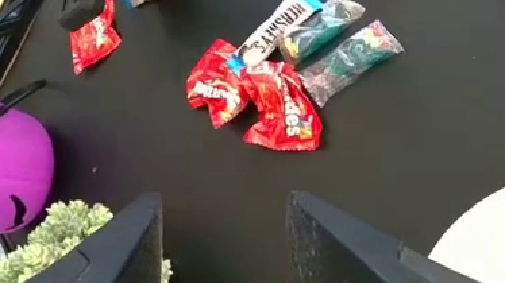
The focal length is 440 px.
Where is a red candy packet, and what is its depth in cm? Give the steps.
Location: (286, 128)
Edges: (282, 150), (284, 64)
Size in the image = sqrt((284 - 282)**2 + (150 - 64)**2) = 86 px
Actual size ~ 7.0 cm
Distance from the camera = focal length * actual size / size in the image = 440 * 7.0 / 86 = 35.8 cm
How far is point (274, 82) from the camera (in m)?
0.351
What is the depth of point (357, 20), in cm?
33.8
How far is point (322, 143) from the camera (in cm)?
33.6
